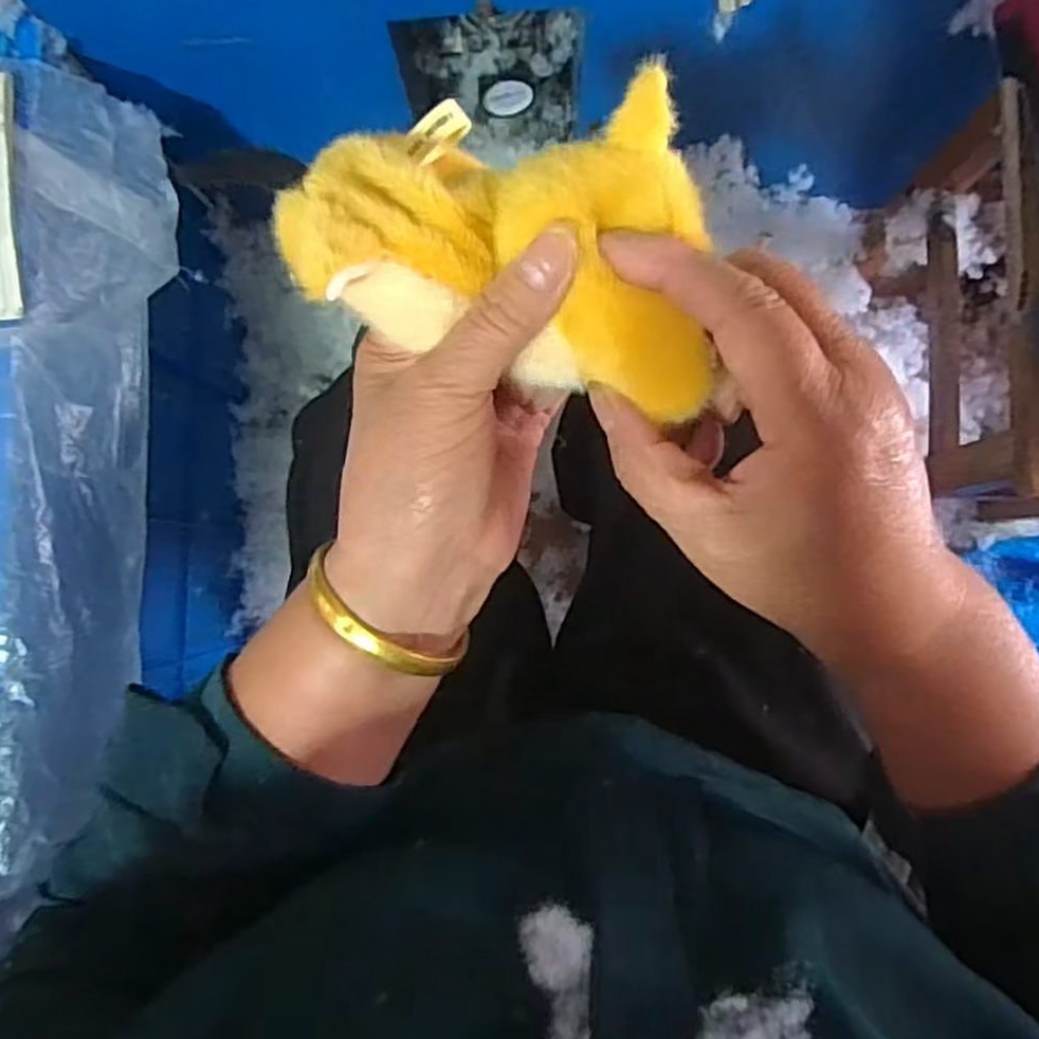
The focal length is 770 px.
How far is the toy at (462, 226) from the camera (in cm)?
23.2
